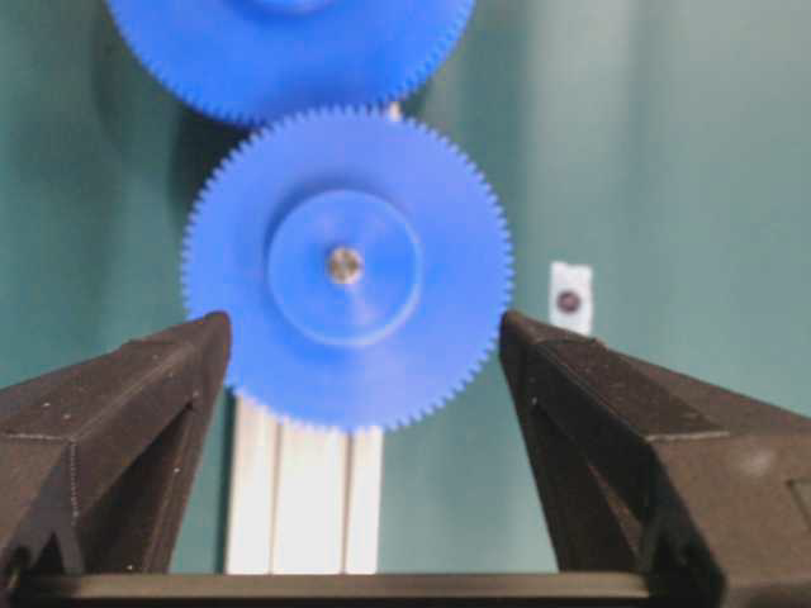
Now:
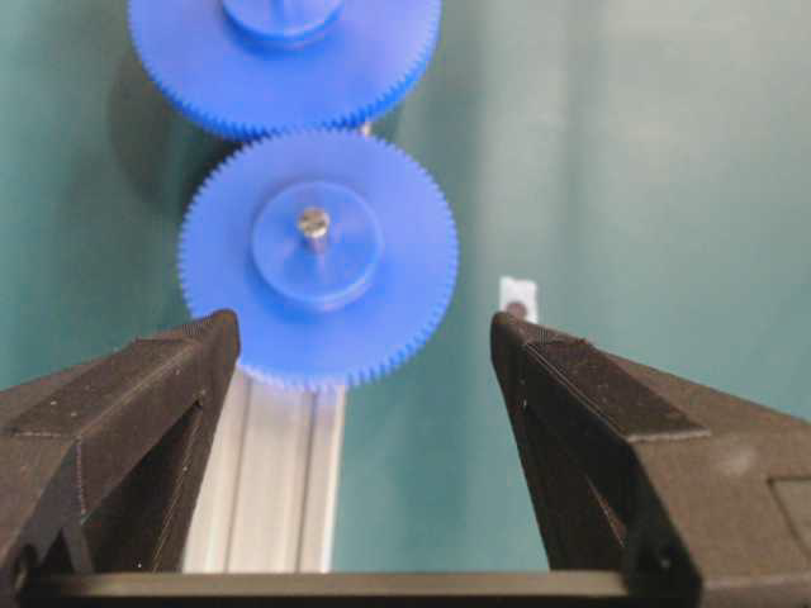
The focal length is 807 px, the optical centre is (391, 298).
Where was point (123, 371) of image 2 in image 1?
on the gripper
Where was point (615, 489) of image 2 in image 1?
on the gripper
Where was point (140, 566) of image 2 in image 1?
on the gripper
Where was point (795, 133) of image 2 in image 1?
out of view
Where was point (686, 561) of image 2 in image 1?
on the gripper
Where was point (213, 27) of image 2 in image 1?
out of view
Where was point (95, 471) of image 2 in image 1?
on the gripper
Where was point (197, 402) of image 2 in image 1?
on the gripper
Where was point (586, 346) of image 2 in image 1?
on the gripper
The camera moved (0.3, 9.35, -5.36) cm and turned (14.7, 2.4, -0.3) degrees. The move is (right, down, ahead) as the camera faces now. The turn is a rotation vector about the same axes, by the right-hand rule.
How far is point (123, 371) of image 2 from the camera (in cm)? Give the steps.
Match in image 1: it moves with the camera, so can't triangulate
Estimated depth ≈ 11.9 cm
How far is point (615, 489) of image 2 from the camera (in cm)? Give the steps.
Match in image 1: it moves with the camera, so can't triangulate
Estimated depth ≈ 10.9 cm
